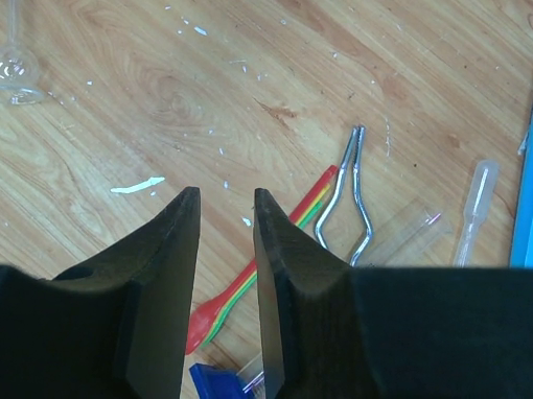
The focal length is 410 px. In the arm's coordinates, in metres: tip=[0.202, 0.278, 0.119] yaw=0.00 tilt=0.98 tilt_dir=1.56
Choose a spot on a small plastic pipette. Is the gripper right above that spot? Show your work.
Small plastic pipette: pixel (487, 171)
Spot straight below the gripper: (232, 196)
Offset right in the picture ≈ 0.158 m
Offset up in the picture ≈ 0.015 m
Picture right, in the arm's axes = (cos(yaw), sin(yaw)) = (cos(0.00), sin(0.00)) = (1.000, 0.000)
Picture up, in the arm's axes = (-sin(yaw), cos(yaw)) = (0.000, 1.000)
Move = offset right × picture right + offset up × picture up = 0.158 × (1.000, 0.000) + 0.015 × (0.000, 1.000) = (0.158, 0.015) m
Goal = tip + move = (0.202, 0.278) + (0.158, 0.015) = (0.360, 0.293) m
Distance to move = √(0.158² + 0.015²) = 0.159 m
Lined up (within 0.02 m)? 0.159 ≥ 0.02, so no
